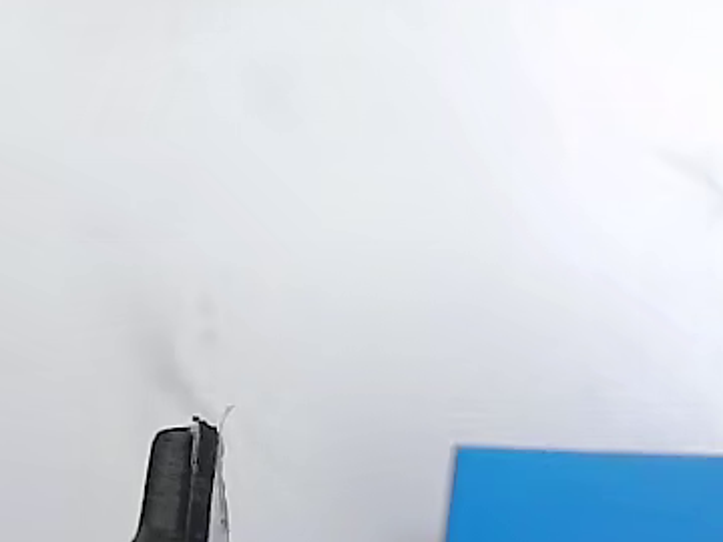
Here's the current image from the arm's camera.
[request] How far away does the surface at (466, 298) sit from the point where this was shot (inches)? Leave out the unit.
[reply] 9.2
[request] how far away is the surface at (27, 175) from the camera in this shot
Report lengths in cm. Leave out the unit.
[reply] 25.7
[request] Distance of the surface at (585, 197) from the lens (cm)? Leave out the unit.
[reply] 23.8
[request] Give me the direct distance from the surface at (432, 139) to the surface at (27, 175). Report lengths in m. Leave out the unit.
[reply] 0.077
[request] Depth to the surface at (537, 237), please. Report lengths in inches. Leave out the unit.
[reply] 9.3
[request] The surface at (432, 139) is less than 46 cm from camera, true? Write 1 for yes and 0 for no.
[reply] 1
